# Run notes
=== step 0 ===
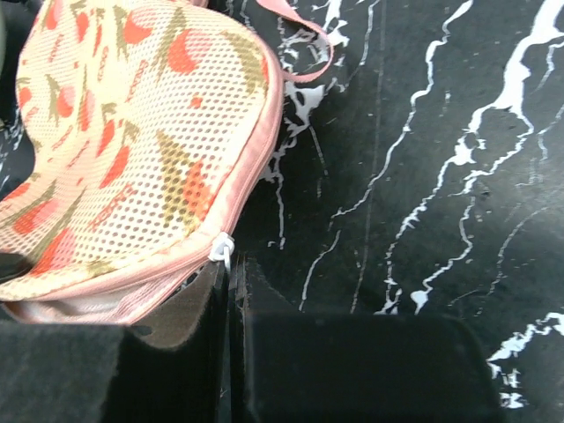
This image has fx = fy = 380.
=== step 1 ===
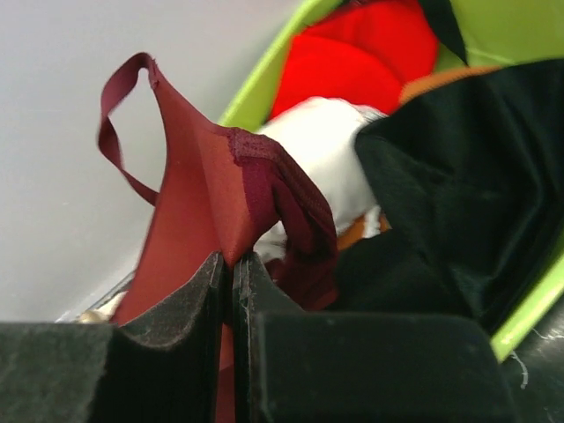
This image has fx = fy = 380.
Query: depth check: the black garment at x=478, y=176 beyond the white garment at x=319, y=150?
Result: no
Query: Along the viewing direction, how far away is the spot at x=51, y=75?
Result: I'd say 29.8cm.
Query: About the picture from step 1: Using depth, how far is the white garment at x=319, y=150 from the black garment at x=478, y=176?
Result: approx 10.2cm
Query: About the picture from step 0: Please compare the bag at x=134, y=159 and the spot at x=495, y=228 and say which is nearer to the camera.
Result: It's the bag at x=134, y=159.
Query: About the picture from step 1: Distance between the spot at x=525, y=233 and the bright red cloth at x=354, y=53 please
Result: Looks like 19.2cm.
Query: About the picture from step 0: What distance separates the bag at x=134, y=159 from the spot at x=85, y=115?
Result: 7.4cm
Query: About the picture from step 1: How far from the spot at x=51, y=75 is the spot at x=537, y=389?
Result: Approximately 41.2cm.
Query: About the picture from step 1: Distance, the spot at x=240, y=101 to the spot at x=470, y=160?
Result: Just about 20.3cm.
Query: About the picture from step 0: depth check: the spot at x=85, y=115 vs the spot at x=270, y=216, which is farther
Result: The spot at x=270, y=216 is the farther one.
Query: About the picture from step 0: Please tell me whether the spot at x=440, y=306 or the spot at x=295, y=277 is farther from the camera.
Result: Farther: the spot at x=295, y=277
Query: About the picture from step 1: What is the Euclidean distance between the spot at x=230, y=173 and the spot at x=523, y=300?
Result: Roughly 16.6cm.
